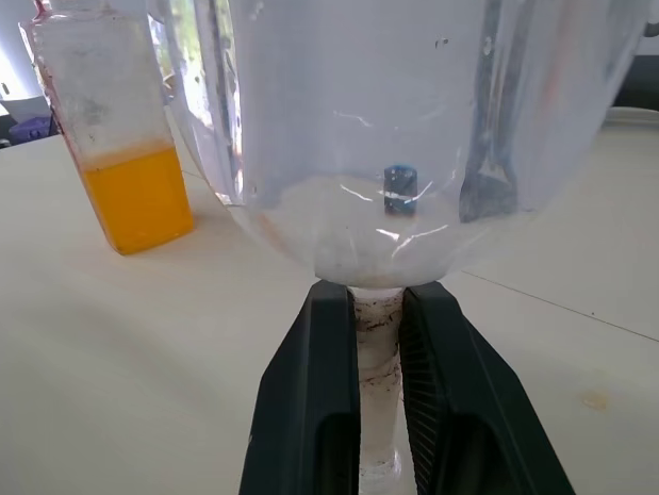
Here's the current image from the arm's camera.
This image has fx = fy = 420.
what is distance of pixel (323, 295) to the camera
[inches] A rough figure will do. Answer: approx. 3 in
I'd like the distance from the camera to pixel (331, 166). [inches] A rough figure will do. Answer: approx. 3 in
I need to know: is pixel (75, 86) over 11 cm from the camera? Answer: yes
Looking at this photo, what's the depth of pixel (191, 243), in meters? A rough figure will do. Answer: approx. 0.29 m
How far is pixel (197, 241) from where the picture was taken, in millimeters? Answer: approx. 294 mm
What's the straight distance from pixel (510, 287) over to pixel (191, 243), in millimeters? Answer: approx. 208 mm
